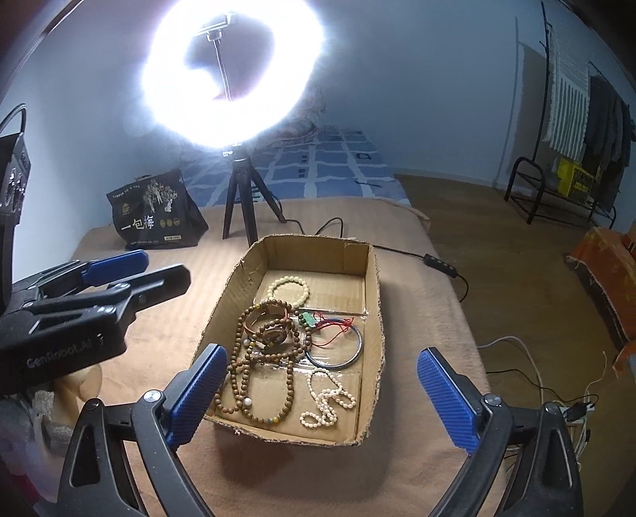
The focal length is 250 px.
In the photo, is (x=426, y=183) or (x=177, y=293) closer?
(x=177, y=293)

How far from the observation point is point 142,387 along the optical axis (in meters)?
0.239

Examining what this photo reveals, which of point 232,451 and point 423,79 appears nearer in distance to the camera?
point 232,451

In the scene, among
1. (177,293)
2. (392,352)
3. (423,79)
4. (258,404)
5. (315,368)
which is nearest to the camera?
(177,293)

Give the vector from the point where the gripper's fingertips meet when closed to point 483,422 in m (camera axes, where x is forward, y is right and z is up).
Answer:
(-0.070, 0.056, -0.014)

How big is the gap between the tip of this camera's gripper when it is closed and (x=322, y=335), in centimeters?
17.4

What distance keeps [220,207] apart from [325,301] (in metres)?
0.408

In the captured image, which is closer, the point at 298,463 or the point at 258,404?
the point at 298,463

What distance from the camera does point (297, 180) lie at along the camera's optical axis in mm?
705

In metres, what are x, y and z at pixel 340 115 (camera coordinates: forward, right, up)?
(1.328, 0.134, 1.037)

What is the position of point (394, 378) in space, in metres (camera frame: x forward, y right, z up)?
(0.257, 0.086, -0.117)

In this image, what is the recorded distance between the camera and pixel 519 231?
3.541ft

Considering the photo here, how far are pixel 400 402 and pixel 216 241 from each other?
17.05 inches

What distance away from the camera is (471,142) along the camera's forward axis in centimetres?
134.6

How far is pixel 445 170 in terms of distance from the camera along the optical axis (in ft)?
5.066

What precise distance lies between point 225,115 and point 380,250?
0.346 metres

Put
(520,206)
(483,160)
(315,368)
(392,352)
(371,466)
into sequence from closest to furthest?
(371,466), (315,368), (392,352), (520,206), (483,160)

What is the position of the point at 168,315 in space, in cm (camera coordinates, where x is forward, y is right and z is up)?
(32.8, -23.7, -6.2)

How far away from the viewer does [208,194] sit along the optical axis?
0.672 m

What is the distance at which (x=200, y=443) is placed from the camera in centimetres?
19.9

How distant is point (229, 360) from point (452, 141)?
186.5 cm

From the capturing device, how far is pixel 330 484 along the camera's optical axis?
17.4cm

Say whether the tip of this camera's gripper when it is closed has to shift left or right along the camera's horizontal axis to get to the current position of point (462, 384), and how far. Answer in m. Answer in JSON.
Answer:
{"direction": "right", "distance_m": 0.056}

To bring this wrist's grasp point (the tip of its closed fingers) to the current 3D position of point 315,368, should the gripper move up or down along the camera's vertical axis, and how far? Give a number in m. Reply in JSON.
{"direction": "down", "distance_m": 0.067}

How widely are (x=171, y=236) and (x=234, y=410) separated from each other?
390 mm

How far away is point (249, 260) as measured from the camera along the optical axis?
0.334 m

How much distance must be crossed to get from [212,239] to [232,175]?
0.502 ft
